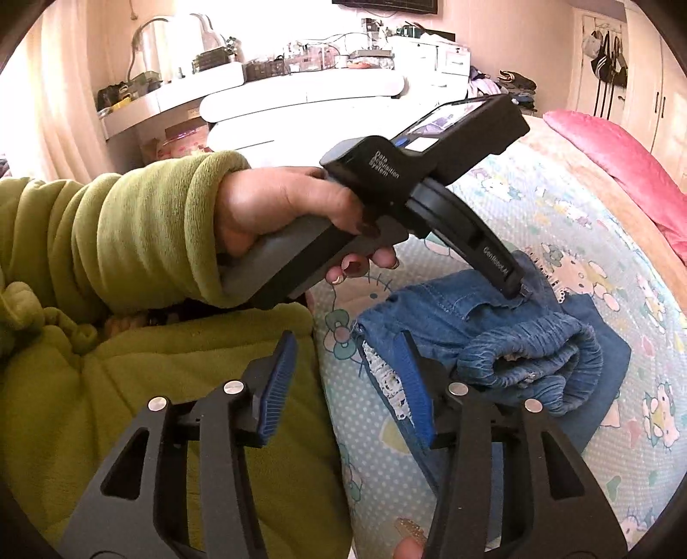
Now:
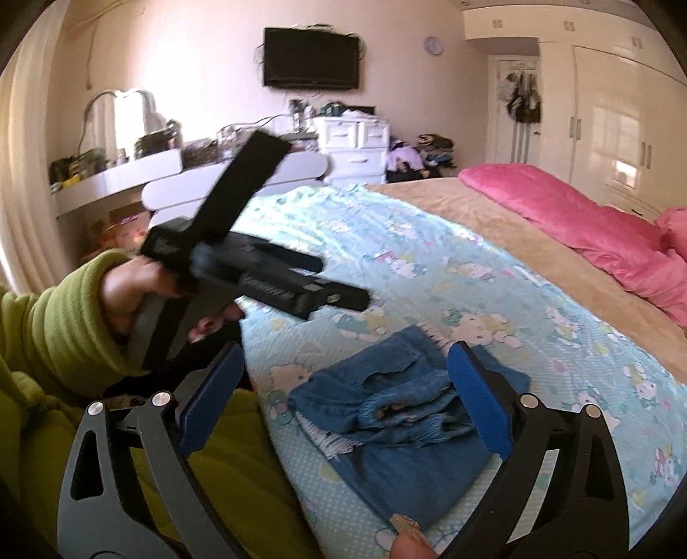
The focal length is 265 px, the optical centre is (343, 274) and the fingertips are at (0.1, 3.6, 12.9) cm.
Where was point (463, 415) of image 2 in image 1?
[573, 383]
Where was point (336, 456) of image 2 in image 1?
[410, 417]
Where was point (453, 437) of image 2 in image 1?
[567, 412]
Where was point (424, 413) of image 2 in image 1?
[541, 372]
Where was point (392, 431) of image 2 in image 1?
[501, 393]
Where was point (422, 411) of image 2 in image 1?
[539, 368]
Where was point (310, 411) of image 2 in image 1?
[388, 347]
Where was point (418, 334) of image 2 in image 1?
[528, 263]
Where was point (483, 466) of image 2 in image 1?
[578, 451]
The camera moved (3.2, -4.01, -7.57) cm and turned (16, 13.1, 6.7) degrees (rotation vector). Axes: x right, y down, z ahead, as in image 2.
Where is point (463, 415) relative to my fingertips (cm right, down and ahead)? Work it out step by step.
Same point in image 1: (573, 383)
Lens distortion: too large to triangulate
Depth ~ 22.3 cm
Right of the camera ~ 12.3 cm
Down from the camera ~ 14.5 cm
Offset = (right, down, depth) - fingertips = (12.3, 14.5, 22.3) - (0.1, 3.6, 12.9) = (12.2, 10.9, 9.4) cm
Is that point where the fingertips would close? no
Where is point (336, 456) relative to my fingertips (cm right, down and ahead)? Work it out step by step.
Same point in image 1: (410, 417)
Lens distortion: too large to triangulate
Depth ~ 19.8 cm
Right of the camera ~ -0.7 cm
Down from the camera ~ 16.4 cm
Offset = (right, down, depth) - fingertips = (-0.7, 16.4, 19.8) - (0.1, 3.6, 12.9) = (-0.8, 12.8, 6.9) cm
Is that point where the fingertips would close? no
